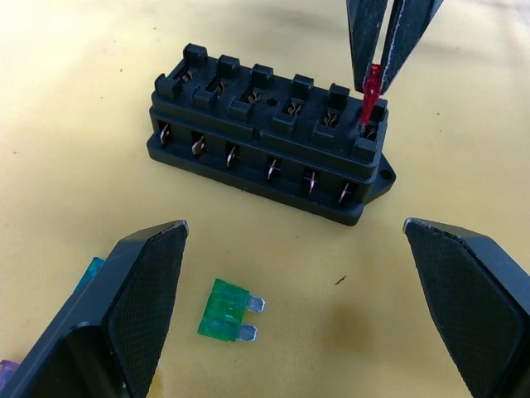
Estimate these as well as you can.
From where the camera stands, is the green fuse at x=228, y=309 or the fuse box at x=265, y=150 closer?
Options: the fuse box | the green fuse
the green fuse

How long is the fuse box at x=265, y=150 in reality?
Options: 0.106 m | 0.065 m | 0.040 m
0.106 m

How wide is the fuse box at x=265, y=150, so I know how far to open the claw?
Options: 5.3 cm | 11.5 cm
5.3 cm

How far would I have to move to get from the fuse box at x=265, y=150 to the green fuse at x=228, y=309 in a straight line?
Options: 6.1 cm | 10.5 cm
6.1 cm

